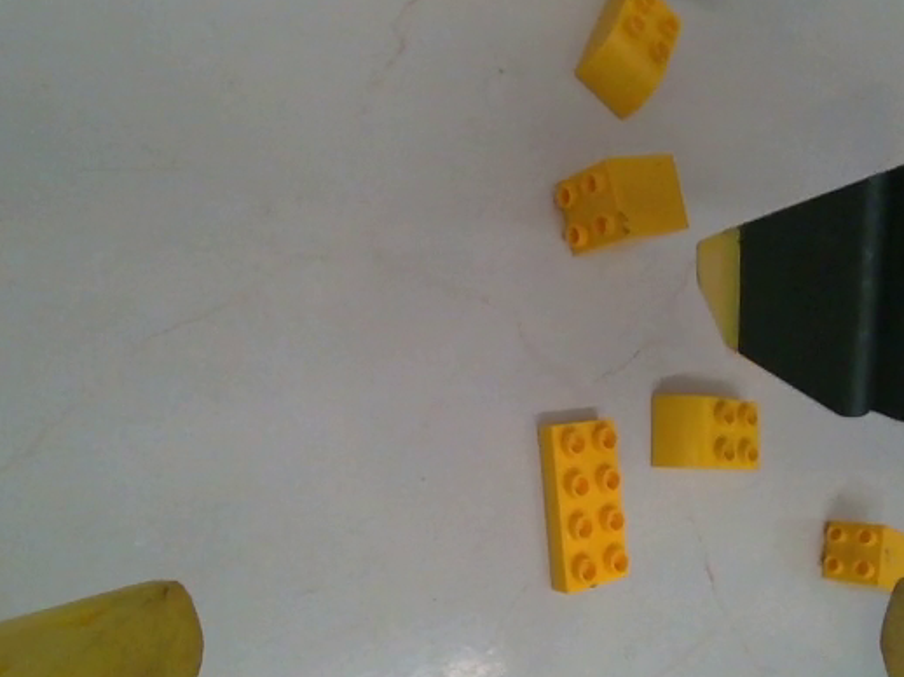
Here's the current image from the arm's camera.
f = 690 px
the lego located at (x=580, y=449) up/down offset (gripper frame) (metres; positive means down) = 0.073
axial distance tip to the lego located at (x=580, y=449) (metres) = 0.154
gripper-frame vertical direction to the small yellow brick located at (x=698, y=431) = down
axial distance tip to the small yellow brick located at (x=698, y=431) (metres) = 0.184
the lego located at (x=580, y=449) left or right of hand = right
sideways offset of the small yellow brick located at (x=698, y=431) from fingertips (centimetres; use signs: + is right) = 7.0
